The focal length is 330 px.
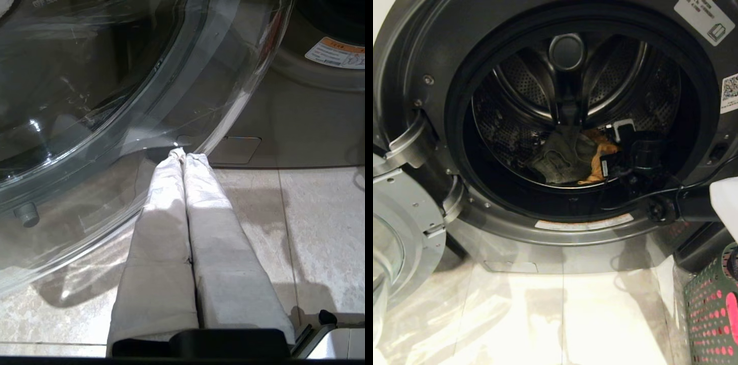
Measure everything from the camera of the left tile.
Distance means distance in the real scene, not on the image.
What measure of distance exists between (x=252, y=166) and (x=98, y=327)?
49.3cm

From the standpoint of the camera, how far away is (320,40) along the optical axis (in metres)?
0.514

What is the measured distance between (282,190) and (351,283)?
0.245 m

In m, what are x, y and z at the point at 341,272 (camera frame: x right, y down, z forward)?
(0.342, 0.194, 0.736)

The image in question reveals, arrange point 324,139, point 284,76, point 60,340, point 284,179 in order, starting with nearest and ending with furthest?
point 284,76, point 60,340, point 324,139, point 284,179

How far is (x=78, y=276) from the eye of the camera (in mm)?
680

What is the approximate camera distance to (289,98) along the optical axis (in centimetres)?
58.0

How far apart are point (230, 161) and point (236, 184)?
2.59 inches

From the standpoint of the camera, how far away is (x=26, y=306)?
2.127ft

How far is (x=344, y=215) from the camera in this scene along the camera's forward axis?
2.604 feet

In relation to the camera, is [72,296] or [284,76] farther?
[72,296]

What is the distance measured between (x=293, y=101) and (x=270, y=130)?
0.091m

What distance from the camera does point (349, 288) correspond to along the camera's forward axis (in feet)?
2.371

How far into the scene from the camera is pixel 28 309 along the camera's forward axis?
64.5 centimetres

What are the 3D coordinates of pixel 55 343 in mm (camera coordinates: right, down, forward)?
(-254, 321, 625)

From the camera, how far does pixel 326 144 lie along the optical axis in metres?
0.732

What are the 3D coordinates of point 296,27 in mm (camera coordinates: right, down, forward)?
(162, -221, 486)

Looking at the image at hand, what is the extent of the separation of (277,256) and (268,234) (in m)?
0.052

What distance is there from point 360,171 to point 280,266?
0.328 m

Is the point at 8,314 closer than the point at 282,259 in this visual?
Yes

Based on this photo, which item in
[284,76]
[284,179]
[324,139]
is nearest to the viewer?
[284,76]

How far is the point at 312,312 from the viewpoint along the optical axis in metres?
0.694
